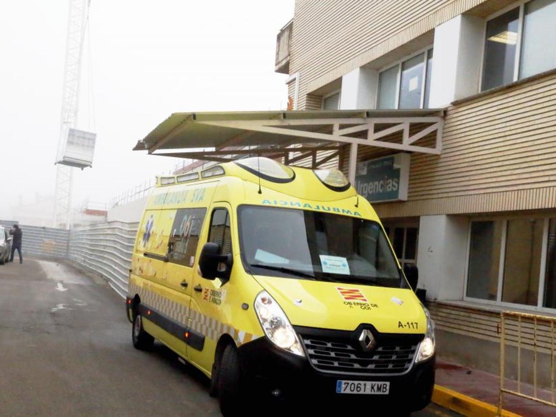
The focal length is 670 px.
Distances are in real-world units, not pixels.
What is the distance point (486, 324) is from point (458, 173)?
2524 mm

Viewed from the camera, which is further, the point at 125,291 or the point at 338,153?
the point at 125,291

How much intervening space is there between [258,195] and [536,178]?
435 cm

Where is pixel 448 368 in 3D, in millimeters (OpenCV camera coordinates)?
(2516, 2350, 9898)

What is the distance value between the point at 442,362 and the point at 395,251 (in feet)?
11.5

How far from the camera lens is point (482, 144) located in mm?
10520

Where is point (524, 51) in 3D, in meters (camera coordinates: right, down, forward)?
(3.73, -2.38, 10.17)

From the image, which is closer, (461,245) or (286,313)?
(286,313)

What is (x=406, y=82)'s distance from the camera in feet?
44.2

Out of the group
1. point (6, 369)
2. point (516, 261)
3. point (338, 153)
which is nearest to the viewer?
point (6, 369)

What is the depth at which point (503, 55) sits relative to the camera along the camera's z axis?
1080cm

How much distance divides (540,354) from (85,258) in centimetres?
2581

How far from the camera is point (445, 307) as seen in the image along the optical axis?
35.6 ft

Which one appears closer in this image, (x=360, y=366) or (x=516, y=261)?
(x=360, y=366)

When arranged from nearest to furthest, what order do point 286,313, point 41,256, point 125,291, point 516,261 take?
1. point 286,313
2. point 516,261
3. point 125,291
4. point 41,256

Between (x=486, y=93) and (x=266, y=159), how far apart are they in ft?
14.9

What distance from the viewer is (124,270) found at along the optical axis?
61.6 feet

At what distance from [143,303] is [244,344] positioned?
4.14 meters

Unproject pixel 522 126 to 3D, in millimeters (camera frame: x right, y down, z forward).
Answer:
(3542, -1183, 9756)

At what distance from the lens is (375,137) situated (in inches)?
431

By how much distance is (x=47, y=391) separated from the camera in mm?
6693

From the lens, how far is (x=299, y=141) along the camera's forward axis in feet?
40.5

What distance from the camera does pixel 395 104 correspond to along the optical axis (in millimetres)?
13742
